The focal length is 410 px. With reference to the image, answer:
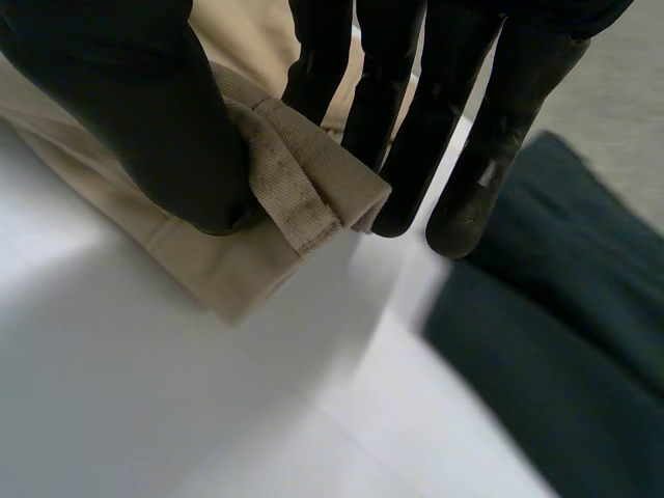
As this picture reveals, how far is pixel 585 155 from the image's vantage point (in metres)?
0.548

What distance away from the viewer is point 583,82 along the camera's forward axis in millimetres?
514

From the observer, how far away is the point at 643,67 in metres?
0.485

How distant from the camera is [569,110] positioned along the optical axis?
534mm

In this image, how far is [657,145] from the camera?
0.514 m

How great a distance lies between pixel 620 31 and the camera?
1.570 ft

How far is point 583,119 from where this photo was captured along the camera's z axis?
53.1cm

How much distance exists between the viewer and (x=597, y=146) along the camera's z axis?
53.9 cm

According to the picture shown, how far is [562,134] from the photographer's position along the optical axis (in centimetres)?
54.8
